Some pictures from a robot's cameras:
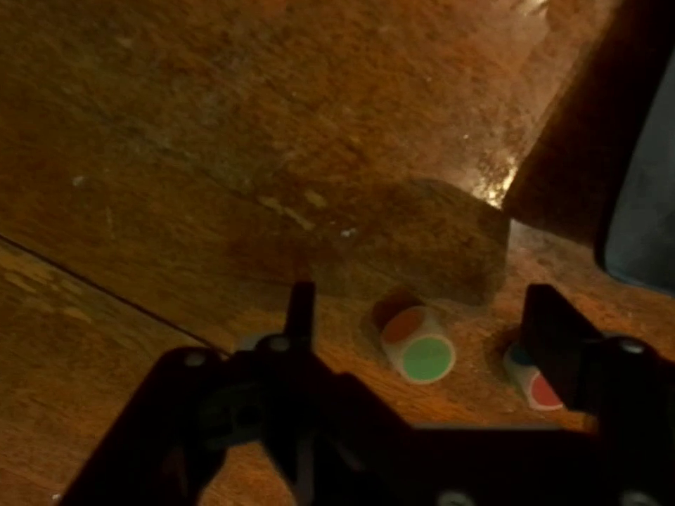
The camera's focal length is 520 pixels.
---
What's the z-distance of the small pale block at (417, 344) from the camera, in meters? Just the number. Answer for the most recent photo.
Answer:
0.175
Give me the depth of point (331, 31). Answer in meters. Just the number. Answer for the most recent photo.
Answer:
0.152
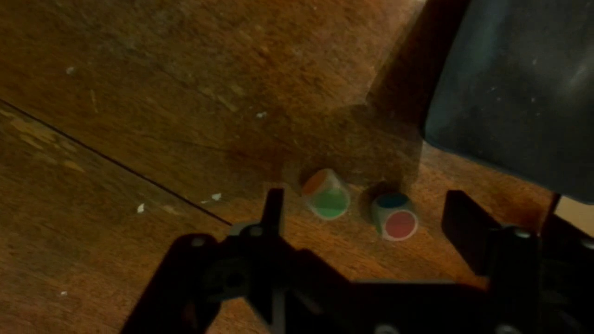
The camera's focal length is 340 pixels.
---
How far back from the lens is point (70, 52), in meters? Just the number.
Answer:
0.149
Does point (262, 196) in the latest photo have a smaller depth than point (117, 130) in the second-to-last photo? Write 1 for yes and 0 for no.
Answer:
0
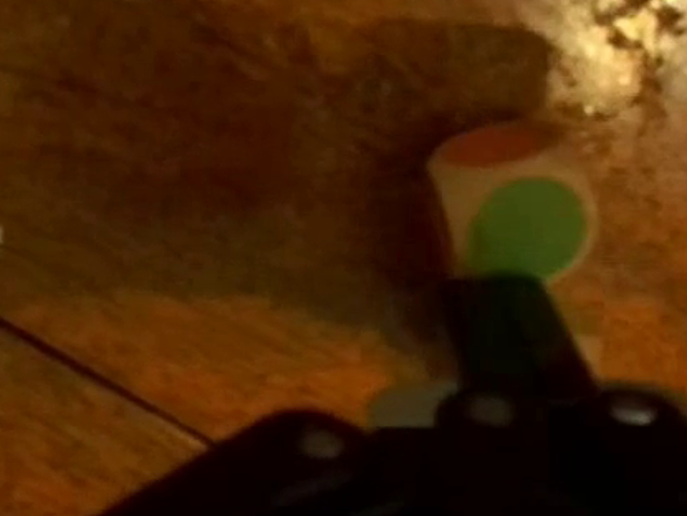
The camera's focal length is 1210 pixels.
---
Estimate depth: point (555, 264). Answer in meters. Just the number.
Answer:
0.165
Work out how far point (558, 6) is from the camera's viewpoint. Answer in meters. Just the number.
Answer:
0.176
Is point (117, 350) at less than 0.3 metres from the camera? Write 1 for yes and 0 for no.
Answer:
1
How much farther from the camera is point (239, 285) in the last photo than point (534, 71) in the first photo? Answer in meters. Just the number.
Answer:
0.025
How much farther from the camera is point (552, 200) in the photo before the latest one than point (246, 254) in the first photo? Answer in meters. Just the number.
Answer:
0.029
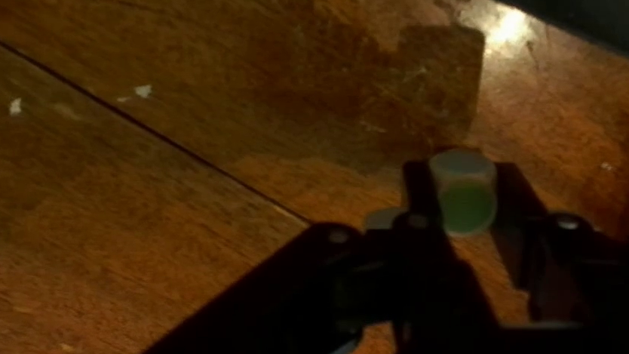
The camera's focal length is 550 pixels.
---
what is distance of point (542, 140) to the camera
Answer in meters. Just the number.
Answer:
0.190
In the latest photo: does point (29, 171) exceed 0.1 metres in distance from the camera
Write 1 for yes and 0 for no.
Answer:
1
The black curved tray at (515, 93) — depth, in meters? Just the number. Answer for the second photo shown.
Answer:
0.161
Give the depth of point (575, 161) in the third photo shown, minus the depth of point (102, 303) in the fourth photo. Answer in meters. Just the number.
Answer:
-0.044
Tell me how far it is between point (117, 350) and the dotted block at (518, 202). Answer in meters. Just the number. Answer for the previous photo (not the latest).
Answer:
0.067
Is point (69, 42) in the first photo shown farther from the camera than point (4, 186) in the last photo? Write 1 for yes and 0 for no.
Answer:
0
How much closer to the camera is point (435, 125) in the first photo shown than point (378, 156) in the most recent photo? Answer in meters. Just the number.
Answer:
0.027
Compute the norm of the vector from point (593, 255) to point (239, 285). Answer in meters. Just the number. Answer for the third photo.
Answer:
0.055
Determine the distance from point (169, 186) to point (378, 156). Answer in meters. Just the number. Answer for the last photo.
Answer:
0.072
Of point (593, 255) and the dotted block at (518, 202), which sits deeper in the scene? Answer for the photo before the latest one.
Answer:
point (593, 255)
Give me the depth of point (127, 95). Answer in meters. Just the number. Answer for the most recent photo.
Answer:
0.179
